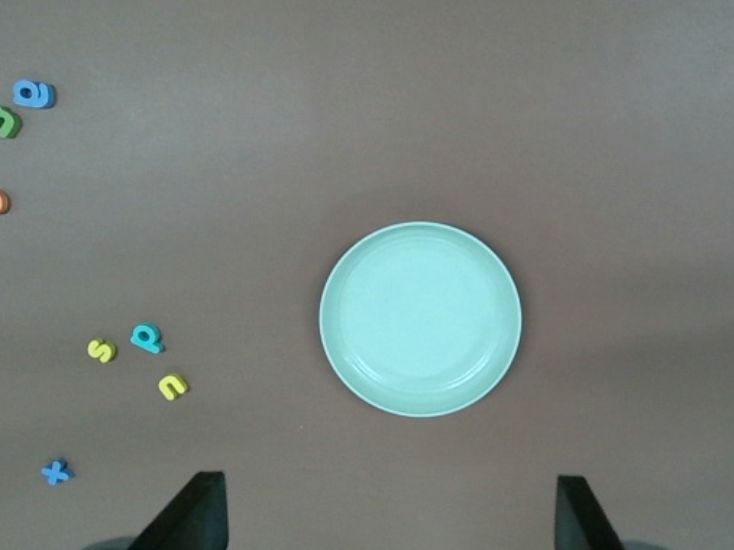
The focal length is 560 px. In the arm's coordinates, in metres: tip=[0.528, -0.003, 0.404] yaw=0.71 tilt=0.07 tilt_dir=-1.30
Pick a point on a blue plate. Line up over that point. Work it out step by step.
Blue plate: at (422, 300)
Going straight down, the gripper lands at: (429, 273)
Gap right in the picture ≈ -0.008 m
Gap up in the picture ≈ -0.028 m
Picture right, in the arm's axes = (cos(yaw), sin(yaw)) = (cos(0.71), sin(0.71)) = (0.758, 0.652)
Picture up, in the arm's axes = (-sin(yaw), cos(yaw)) = (-0.652, 0.758)
Move = gap right × picture right + gap up × picture up = -0.008 × (0.758, 0.652) + (-0.028) × (-0.652, 0.758) = (0.012, -0.026) m
New position = tip + move = (0.528, -0.003) + (0.012, -0.026) = (0.540, -0.029) m
Length of the move = √(0.012² + (-0.026)²) = 0.029 m
Lined up before the move (within 0.02 m)? 0.029 ≥ 0.02, so no
